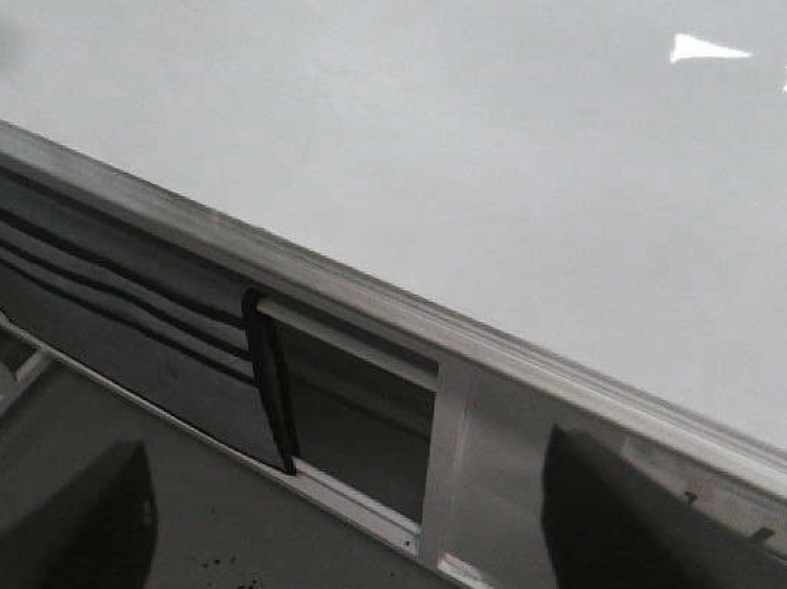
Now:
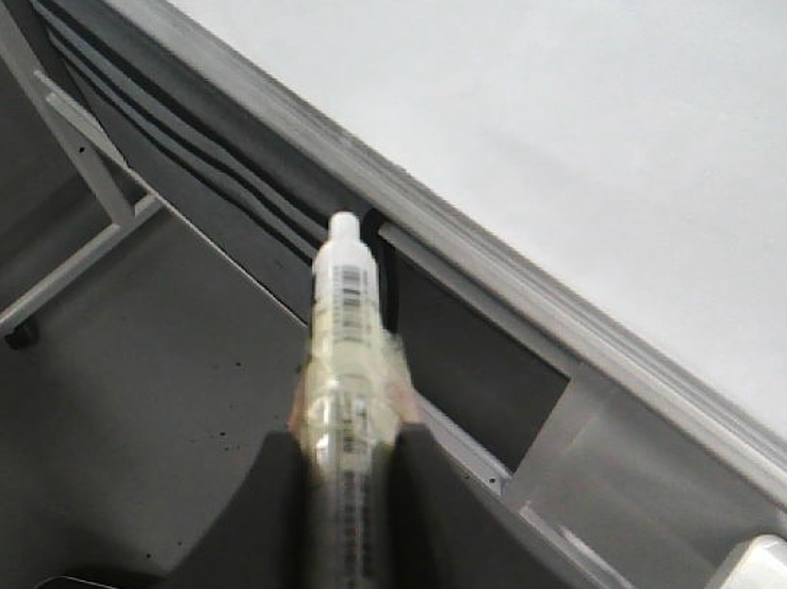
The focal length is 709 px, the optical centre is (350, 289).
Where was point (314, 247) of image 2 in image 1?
[203, 341]
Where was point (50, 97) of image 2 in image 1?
out of view
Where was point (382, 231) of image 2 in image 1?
[260, 306]
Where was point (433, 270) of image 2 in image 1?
[309, 331]
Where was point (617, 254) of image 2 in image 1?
[430, 255]
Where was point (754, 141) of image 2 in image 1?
[494, 152]
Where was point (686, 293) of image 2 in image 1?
[482, 272]
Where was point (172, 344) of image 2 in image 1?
hidden
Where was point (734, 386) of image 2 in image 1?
[531, 333]
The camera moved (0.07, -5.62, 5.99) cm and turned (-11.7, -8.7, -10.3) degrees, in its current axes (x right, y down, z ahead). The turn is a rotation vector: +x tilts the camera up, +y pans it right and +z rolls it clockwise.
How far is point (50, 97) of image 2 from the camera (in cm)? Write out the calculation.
Match in image 1: out of view, so can't triangulate
Depth by eye: about 88.7 cm
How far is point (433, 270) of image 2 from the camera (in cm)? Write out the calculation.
Match in image 1: (309, 331)
Lens distortion: small
Without the rotation = (309, 331) rotated by (11.7, 8.7, 10.3) degrees = (423, 188)
Parallax in y = 188 - 270 = -82 px
Pixels from centre = 188 - 289 = -101 px
Depth = (focal length * move down - pixels from centre * move ahead) / parallax = (709 * (-5.62) - (-101) * 5.99) / (-82) = (-3984.58 - (-604.99)) / (-82) = -3379.59 / (-82) = 41.2 cm
